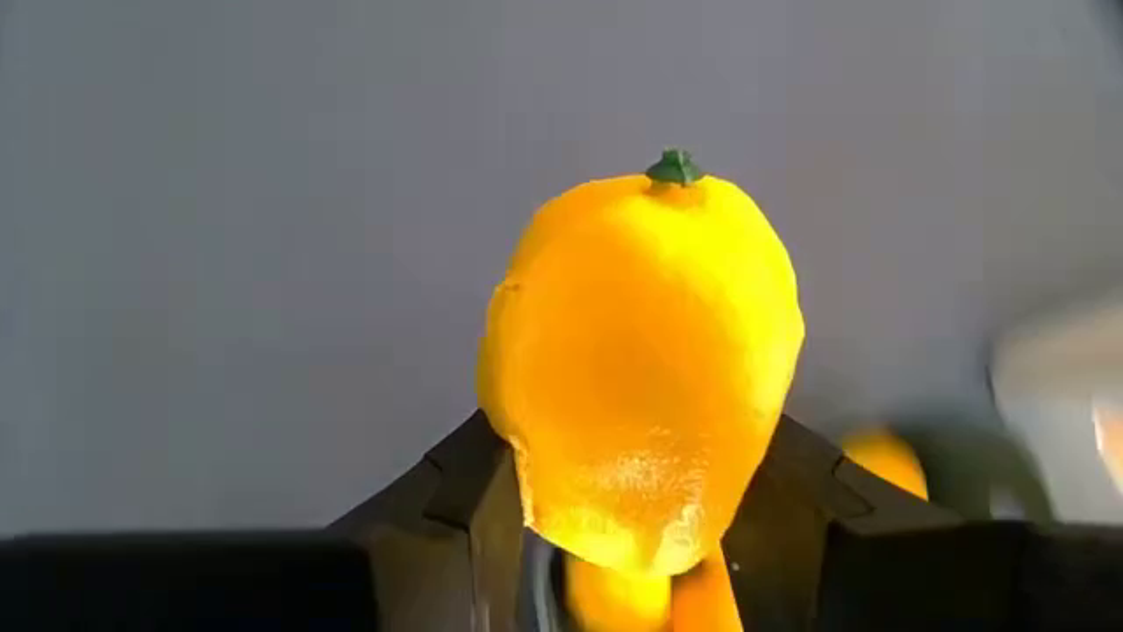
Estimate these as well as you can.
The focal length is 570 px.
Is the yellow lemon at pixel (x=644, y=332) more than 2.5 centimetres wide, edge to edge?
Yes.
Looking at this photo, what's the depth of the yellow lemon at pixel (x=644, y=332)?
73 millimetres.
